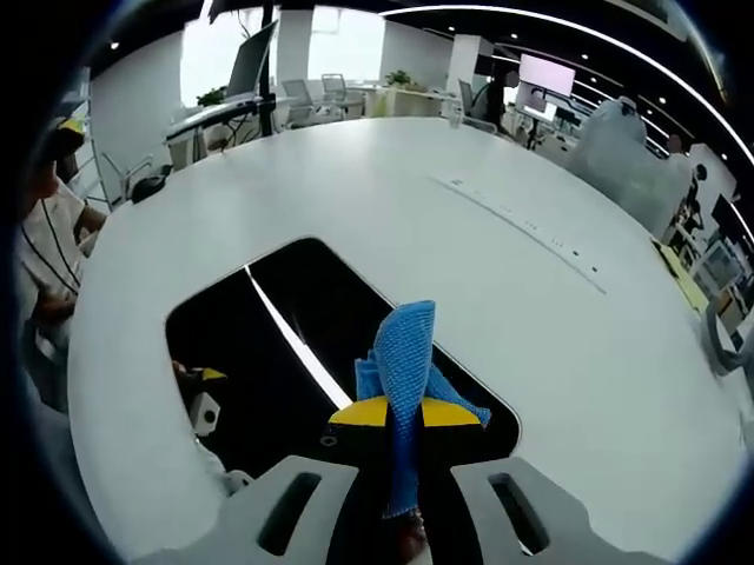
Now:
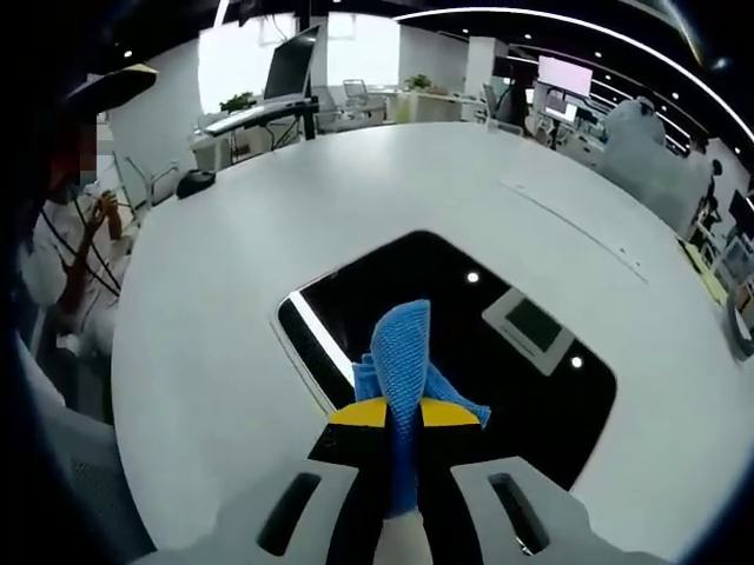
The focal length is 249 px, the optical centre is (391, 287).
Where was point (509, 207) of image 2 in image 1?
[435, 206]
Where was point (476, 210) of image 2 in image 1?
[391, 210]
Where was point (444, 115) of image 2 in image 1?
[423, 112]
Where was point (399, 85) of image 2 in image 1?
[380, 80]
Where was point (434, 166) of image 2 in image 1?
[366, 163]
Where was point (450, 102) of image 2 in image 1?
[429, 99]
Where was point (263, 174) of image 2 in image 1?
[204, 178]
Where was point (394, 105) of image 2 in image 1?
[372, 100]
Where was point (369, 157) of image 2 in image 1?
[304, 156]
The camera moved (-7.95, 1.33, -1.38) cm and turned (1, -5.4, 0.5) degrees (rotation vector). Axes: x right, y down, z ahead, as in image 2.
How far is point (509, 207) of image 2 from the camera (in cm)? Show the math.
Match in image 1: (435, 206)
Lens distortion: too large to triangulate
Depth ≈ 29.5 cm
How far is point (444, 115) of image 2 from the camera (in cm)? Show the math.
Match in image 1: (423, 112)
Lens distortion: too large to triangulate
Depth ≈ 324.4 cm
